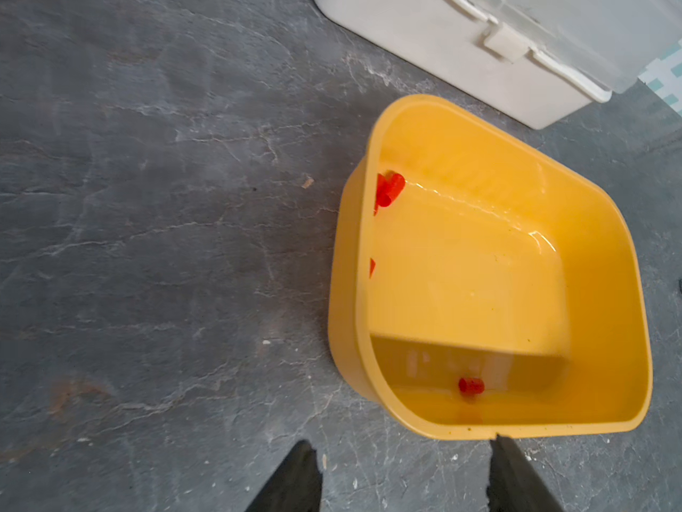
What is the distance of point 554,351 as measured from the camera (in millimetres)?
274

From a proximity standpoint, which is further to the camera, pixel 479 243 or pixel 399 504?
pixel 479 243

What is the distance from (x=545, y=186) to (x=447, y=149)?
8.7 centimetres

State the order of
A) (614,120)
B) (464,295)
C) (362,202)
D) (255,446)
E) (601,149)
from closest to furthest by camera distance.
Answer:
(362,202)
(255,446)
(464,295)
(601,149)
(614,120)

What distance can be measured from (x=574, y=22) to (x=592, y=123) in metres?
0.24

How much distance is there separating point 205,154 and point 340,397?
0.463 ft

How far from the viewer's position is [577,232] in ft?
0.89

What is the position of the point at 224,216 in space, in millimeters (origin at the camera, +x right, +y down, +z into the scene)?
(-58, -19, 198)

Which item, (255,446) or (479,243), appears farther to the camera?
(479,243)

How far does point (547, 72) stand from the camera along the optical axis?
25.9 centimetres

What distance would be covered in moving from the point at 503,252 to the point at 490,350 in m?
0.08

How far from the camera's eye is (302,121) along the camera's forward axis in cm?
22.9

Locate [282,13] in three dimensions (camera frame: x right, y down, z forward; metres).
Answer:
(-0.035, -0.147, 0.241)

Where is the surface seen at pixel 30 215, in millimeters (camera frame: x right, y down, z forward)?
(-124, -15, 168)

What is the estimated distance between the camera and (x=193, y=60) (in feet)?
0.69

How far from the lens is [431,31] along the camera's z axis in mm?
243

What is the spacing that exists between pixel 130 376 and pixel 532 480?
6.32 inches

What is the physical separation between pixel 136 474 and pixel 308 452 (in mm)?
105

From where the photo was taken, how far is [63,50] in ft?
0.61

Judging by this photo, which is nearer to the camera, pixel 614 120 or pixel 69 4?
pixel 69 4

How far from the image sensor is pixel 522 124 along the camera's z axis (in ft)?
1.08

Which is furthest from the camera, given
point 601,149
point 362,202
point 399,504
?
point 601,149

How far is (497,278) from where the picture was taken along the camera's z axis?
0.866ft
